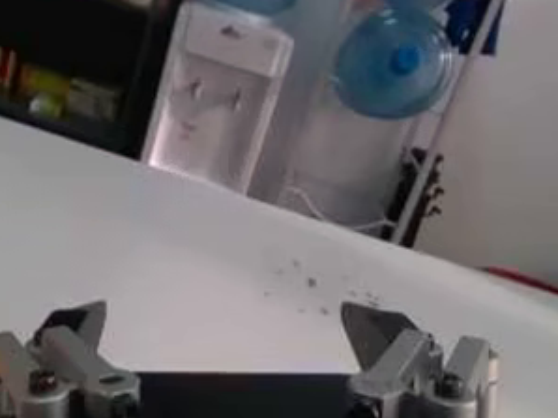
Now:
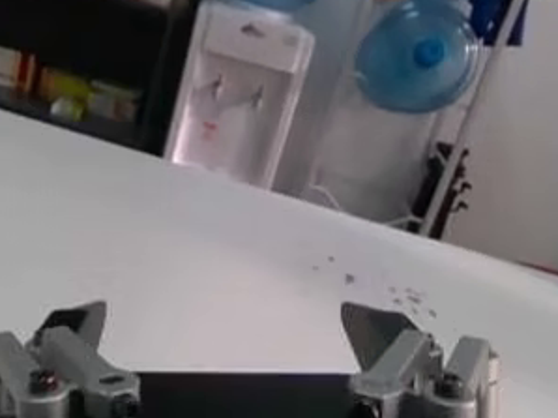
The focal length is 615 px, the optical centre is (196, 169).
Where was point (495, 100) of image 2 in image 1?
[469, 107]
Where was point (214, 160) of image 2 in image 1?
[192, 161]
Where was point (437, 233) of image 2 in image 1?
[410, 237]
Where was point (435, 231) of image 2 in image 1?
[408, 235]
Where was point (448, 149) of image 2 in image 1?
[422, 154]
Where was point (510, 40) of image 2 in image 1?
[484, 49]
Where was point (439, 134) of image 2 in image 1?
[413, 139]
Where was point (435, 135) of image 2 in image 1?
[410, 141]
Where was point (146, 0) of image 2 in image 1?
[128, 0]
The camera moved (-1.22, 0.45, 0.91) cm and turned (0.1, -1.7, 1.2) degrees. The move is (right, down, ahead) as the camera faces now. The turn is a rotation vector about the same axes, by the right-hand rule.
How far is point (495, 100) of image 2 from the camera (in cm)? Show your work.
In image 1: (469, 107)
Lens distortion: small
Without the rotation = (469, 107) rotated by (-0.1, 1.7, -1.2) degrees = (490, 101)
Disparity in x = 490 - 495 = -5 px, too small to triangulate
Depth ≈ 184.0 cm
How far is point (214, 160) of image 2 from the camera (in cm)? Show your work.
In image 1: (192, 161)
Lens distortion: small
Without the rotation = (192, 161) rotated by (-0.1, 1.7, -1.2) degrees = (210, 162)
Disparity in x = 210 - 214 = -4 px, too small to triangulate
Depth ≈ 166.5 cm
